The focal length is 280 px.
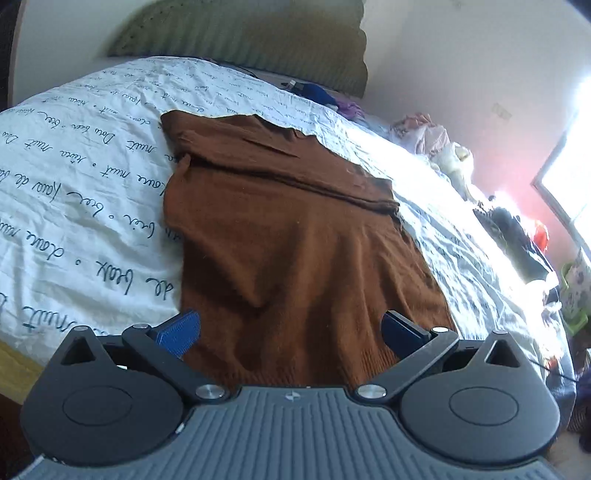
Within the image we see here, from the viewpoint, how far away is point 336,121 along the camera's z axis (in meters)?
0.771

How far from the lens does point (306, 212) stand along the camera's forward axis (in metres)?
0.354

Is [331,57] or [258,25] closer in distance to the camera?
[258,25]

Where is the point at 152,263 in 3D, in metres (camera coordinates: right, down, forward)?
(-0.112, 0.013, 0.204)

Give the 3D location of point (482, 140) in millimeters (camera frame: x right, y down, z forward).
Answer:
(1625, -911, 1791)

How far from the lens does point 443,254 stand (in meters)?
0.484

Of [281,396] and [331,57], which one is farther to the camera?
[331,57]

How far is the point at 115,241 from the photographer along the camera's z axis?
197mm

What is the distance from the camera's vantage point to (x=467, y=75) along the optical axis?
1648mm

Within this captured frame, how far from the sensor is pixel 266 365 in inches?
7.19

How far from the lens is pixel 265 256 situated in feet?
0.866

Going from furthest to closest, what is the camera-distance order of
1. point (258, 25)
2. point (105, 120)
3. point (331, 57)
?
1. point (331, 57)
2. point (258, 25)
3. point (105, 120)

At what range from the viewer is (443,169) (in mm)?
1023

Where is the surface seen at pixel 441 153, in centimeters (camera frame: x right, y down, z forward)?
(67.6, -42.5, 105.5)

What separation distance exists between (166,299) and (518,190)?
260.8 centimetres

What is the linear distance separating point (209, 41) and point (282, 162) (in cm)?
99.7

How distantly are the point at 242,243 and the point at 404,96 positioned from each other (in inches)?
97.84

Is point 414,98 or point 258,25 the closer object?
point 258,25

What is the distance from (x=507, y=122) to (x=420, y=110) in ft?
2.673

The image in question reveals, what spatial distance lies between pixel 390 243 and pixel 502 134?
2260mm

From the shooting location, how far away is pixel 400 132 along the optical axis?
125.0 centimetres

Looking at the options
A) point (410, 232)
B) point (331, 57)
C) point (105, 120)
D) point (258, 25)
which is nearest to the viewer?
point (105, 120)

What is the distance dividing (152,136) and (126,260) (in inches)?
8.71
